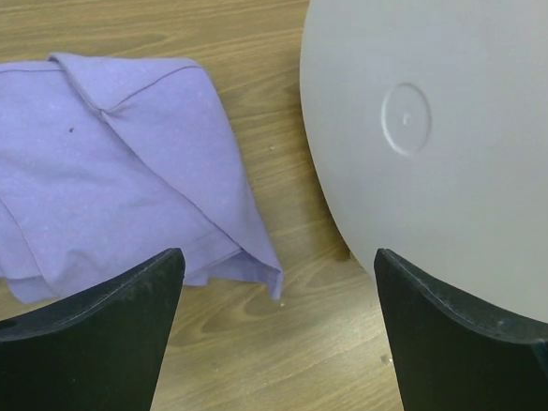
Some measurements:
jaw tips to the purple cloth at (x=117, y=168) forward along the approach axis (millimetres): 102
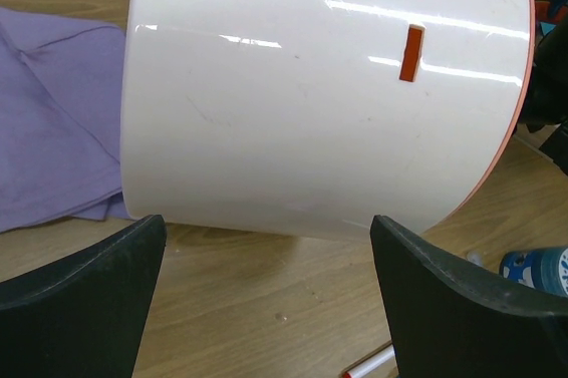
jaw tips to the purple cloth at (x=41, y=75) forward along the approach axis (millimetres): 171
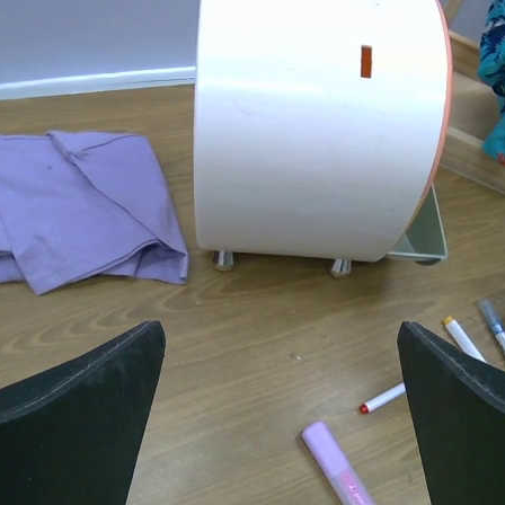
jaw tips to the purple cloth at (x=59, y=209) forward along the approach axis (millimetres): 241
